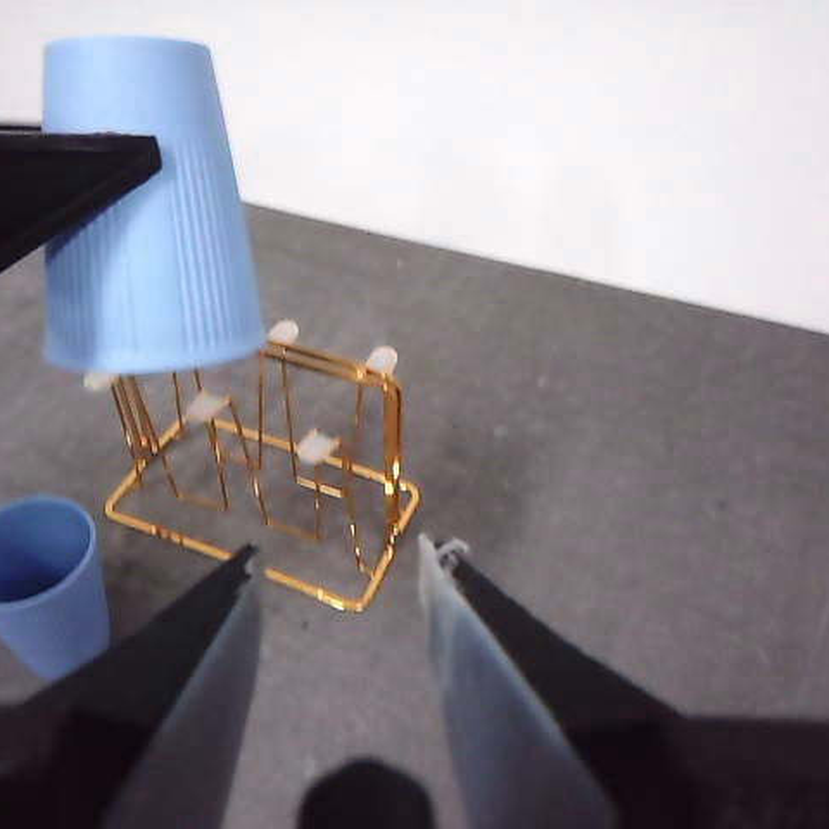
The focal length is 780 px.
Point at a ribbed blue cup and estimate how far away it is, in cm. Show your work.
Location: (152, 284)
Edge pixels: (152, 38), (154, 371)
Apparent span = sqrt((154 - 152)**2 + (371 - 38)**2) = 333 px
True span ~ 11.4 cm
Depth = focal length * true span / apparent span = 780 * 11.4 / 333 = 26.7 cm
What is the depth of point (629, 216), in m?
0.80
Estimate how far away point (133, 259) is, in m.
0.28
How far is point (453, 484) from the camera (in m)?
0.64
